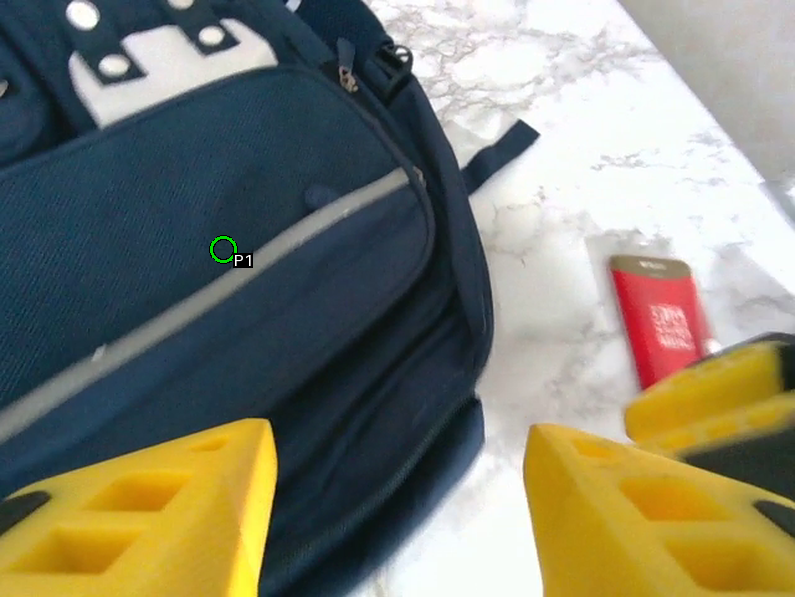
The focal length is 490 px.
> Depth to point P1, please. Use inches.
9.1
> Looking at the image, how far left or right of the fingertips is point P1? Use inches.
left: 3.4
